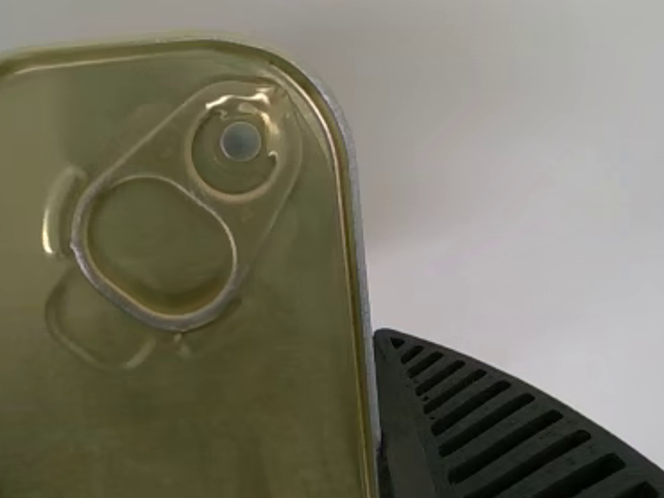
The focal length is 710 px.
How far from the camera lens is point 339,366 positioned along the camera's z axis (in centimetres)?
8.9

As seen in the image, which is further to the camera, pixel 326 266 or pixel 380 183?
pixel 380 183

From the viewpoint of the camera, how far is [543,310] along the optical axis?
0.185 metres

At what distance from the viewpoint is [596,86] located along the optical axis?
0.615ft

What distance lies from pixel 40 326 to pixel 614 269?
0.152 meters

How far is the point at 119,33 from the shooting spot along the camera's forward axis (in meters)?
0.164

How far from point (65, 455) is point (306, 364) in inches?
1.27

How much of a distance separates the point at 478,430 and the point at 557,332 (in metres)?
0.102

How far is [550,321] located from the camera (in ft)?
0.609

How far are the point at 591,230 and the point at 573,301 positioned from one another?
1.9cm

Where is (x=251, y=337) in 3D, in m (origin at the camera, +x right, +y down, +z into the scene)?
(-0.010, 0.011, 0.087)

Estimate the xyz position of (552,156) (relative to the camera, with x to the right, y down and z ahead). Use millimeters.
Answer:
(54, -23, 185)

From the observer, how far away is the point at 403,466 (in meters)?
0.084

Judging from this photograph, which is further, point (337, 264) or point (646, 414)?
point (646, 414)

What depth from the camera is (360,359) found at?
9.0 centimetres

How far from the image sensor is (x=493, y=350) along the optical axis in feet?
0.599

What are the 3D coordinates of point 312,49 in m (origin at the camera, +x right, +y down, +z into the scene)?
(-0.005, -0.048, 0.173)

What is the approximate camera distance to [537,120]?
18.5 cm

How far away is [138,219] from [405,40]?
11.2 centimetres

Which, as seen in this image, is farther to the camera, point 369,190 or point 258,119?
point 369,190

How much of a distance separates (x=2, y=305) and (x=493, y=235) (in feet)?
0.425
